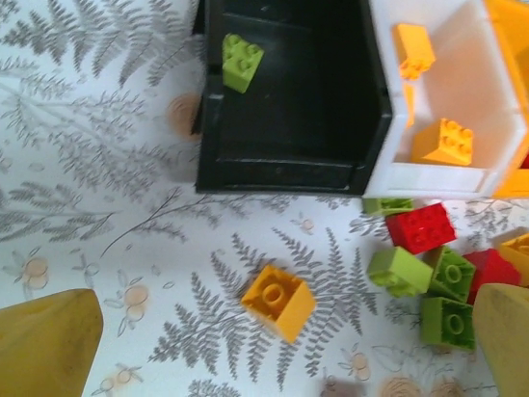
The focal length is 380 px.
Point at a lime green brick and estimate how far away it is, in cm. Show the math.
Pixel: (397, 271)
Opposite edges: (373, 255), (426, 290)
Apparent span = sqrt((426 - 373)^2 + (290 - 255)^2) = 64 px
Actual span ≈ 4.3 cm
Distance from the camera = focal length * actual span / apparent span = 380 * 4.3 / 64 = 25.5 cm
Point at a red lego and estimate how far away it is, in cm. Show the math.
Pixel: (423, 228)
Opposite edges: (392, 239), (448, 220)
Apparent span = sqrt((448 - 392)^2 + (239 - 220)^2) = 59 px
Actual span ≈ 4.9 cm
Distance from the camera = focal length * actual span / apparent span = 380 * 4.9 / 59 = 31.6 cm
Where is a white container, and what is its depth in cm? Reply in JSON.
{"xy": [465, 88], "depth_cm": 32.8}
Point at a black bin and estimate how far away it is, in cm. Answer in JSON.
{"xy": [305, 131], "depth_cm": 30.7}
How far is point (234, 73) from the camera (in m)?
0.282
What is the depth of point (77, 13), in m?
0.279
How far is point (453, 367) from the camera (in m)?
0.279
